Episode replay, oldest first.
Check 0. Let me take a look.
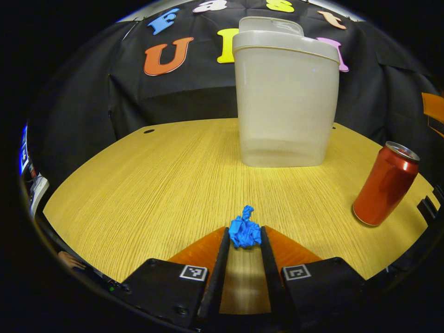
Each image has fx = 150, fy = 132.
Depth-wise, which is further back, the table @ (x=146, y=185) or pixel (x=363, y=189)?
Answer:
The table @ (x=146, y=185)
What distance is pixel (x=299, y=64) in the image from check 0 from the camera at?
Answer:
About 5.8 in
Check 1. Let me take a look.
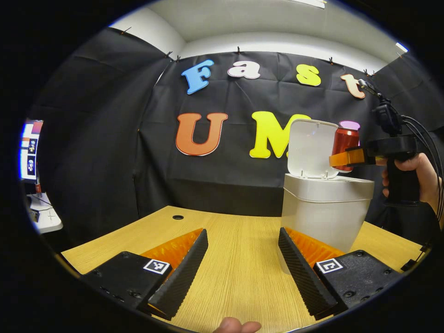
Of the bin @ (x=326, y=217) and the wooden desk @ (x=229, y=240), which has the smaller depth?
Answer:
The bin
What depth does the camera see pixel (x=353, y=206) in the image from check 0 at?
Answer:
About 5.2 in
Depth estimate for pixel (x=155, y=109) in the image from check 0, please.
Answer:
About 27.8 in
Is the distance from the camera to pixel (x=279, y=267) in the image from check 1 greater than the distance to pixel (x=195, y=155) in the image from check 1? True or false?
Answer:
False
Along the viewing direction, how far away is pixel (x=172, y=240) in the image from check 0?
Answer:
About 5.7 in
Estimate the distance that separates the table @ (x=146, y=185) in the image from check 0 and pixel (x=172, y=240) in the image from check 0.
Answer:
About 5.5 in
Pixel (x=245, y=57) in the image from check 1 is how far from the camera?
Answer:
About 31.7 in
